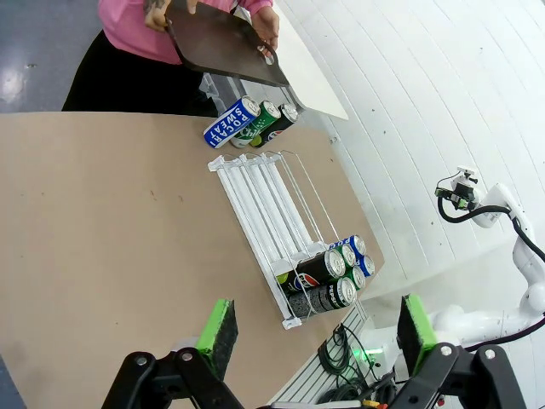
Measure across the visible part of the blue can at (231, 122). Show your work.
Real size: about 5.1 cm
Opposite edges: (223, 113), (239, 131)
Size in the image = sqrt((239 - 223)^2 + (131 - 113)^2) = 24 px
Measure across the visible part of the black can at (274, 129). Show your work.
Real size: about 12.9 cm
Opposite edges: (261, 146), (293, 106)
Size in the image = sqrt((293 - 261)^2 + (146 - 106)^2) = 51 px
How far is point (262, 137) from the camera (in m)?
0.750
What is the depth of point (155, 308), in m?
0.419
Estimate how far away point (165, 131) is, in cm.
57.9
